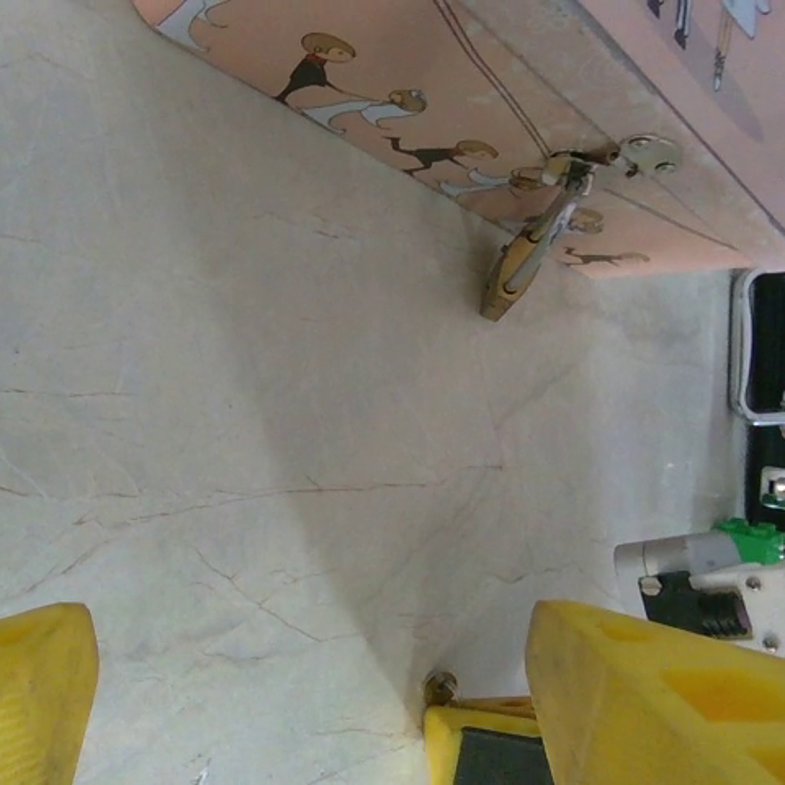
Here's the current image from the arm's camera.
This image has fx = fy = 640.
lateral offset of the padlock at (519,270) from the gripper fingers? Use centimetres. Right: 7.0 cm
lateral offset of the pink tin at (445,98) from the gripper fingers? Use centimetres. Right: 3.6 cm
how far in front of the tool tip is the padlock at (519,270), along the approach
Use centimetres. 14.0 cm
